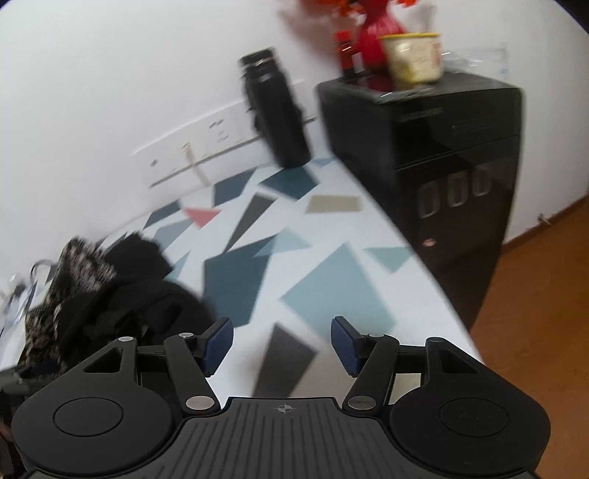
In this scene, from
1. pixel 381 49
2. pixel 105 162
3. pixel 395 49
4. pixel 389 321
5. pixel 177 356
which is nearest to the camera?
pixel 177 356

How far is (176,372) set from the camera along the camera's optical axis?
0.233 feet

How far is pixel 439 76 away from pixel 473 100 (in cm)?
7.3

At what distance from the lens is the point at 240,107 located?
53.1 centimetres

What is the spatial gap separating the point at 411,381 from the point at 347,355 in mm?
121

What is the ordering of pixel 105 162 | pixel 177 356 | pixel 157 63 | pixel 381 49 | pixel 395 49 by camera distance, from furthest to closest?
pixel 105 162
pixel 157 63
pixel 381 49
pixel 395 49
pixel 177 356

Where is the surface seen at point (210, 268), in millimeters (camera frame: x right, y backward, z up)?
(-103, -391, -16)

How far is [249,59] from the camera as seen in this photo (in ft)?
1.320

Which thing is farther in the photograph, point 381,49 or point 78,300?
point 381,49

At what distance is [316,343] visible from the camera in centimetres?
25.2

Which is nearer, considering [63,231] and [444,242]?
[444,242]

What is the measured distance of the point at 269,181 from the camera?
20.85 inches

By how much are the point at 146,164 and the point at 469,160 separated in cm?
65.3

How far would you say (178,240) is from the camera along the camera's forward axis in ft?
1.587

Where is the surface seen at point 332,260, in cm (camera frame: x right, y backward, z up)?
(6.1, -32.3, -0.4)

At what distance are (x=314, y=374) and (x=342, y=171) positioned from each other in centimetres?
36.2

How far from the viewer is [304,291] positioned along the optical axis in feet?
0.997

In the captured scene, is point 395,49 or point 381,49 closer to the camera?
point 395,49

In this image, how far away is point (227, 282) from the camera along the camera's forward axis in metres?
0.357

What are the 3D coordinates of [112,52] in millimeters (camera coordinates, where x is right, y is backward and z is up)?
(-370, -391, 446)

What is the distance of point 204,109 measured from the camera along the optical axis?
0.524 m

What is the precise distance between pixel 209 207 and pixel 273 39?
0.389 meters

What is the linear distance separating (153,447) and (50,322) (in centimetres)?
49.0
